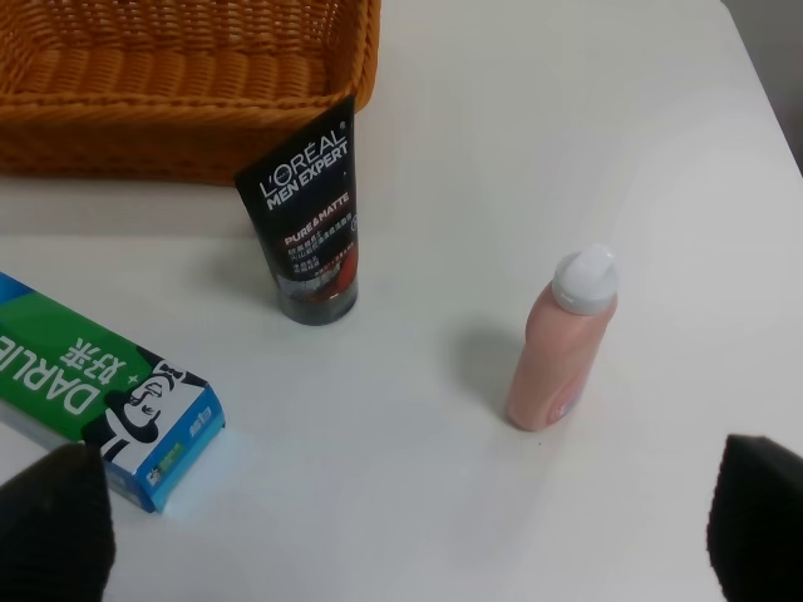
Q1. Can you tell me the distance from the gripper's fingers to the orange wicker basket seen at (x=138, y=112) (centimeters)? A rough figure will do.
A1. around 37 cm

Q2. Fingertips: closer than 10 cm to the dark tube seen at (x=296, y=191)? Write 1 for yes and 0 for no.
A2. 0

